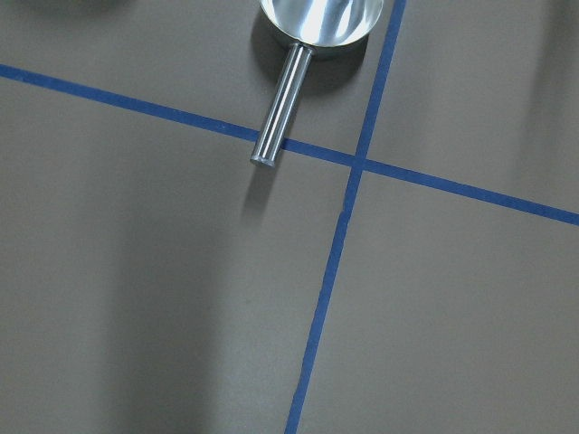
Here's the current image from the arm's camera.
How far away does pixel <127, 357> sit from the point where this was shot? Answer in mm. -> 348
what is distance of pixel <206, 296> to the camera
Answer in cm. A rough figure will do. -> 35
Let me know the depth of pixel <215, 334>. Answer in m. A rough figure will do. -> 0.35
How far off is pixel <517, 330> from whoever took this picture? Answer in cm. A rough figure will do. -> 37
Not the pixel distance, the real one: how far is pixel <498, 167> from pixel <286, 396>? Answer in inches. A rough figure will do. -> 11
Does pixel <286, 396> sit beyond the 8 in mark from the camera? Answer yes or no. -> yes
